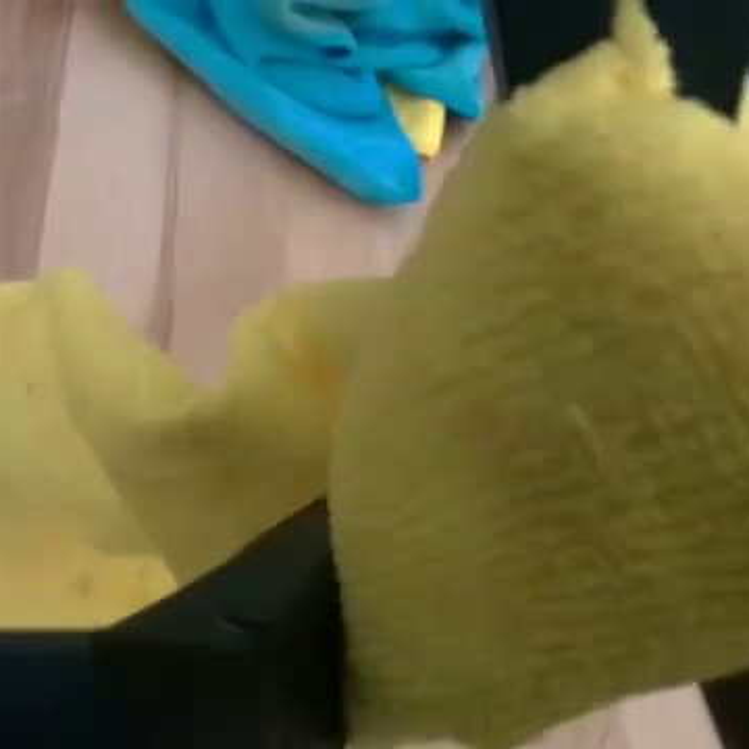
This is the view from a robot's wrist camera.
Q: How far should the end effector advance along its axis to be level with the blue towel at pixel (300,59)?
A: 26.2 cm
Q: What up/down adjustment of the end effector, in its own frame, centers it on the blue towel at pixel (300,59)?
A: up 8.6 cm
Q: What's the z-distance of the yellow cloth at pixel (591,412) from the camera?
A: 5.8 cm
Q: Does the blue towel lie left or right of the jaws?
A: left
